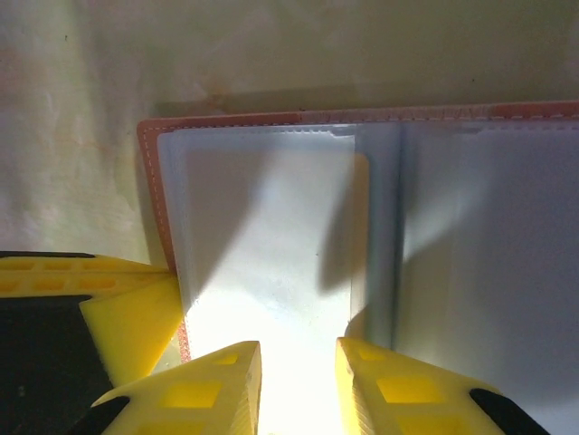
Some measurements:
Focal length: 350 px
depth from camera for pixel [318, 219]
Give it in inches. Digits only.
3.4
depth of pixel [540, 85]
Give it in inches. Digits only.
2.7
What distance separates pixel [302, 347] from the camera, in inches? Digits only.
4.0
